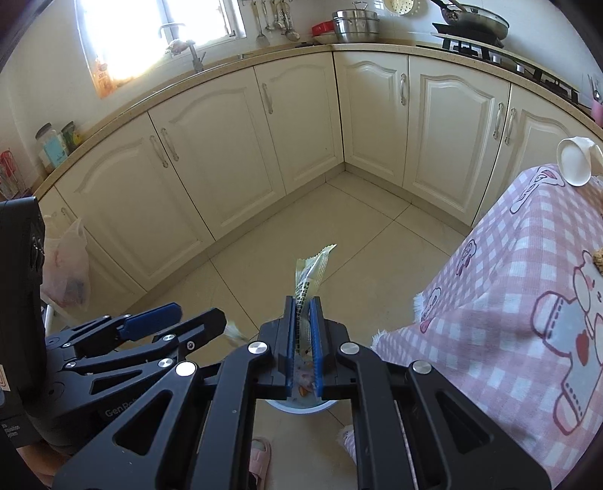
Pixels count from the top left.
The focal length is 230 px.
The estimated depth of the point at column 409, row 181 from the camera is 40.9 in.
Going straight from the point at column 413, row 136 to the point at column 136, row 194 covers 45.5 in.
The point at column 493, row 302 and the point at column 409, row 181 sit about 42.6 in from each other.
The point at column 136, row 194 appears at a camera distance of 27.5 in.
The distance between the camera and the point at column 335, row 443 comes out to 20.7 in.
